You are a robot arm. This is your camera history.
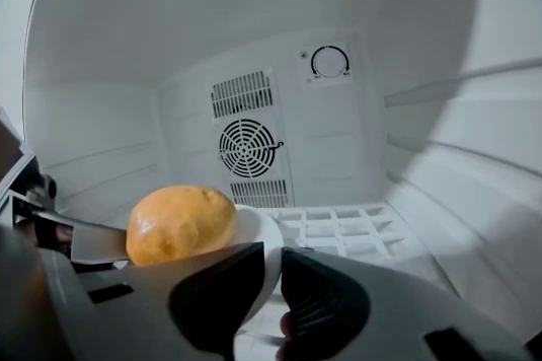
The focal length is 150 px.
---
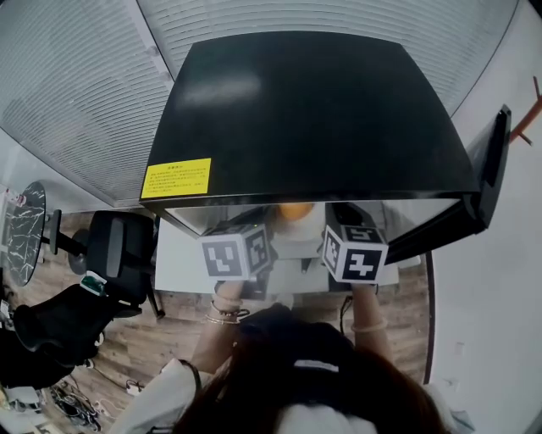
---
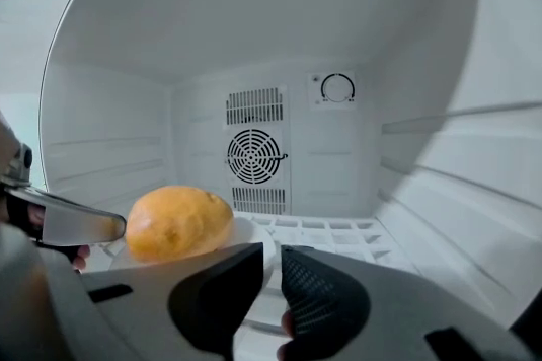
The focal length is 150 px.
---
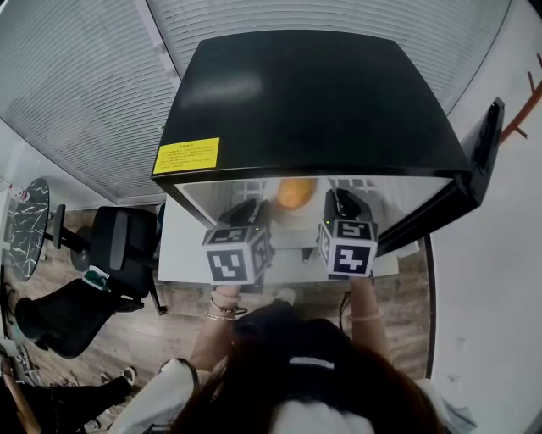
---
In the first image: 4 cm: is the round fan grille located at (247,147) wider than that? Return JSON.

{"value": true}

